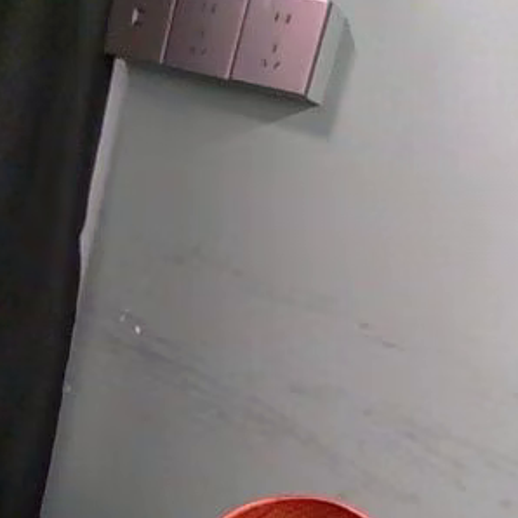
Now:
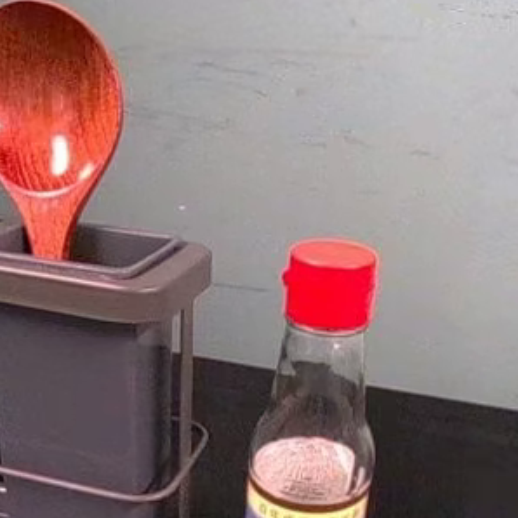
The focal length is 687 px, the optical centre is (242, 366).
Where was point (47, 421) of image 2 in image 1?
out of view
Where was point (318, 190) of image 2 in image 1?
out of view
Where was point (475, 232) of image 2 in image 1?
out of view
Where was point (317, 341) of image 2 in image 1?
out of view
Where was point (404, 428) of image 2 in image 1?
out of view
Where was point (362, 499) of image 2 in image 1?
out of view
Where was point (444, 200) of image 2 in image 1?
out of view
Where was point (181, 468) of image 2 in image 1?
out of view
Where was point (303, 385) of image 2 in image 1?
out of view
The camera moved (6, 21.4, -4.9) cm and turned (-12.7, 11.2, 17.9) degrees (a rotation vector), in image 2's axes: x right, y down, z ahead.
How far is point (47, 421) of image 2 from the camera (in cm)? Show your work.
Same point in image 1: out of view, so can't triangulate
Estimated depth ≈ 25.1 cm
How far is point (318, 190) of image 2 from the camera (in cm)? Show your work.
Same point in image 1: out of view, so can't triangulate
Estimated depth ≈ 76.5 cm
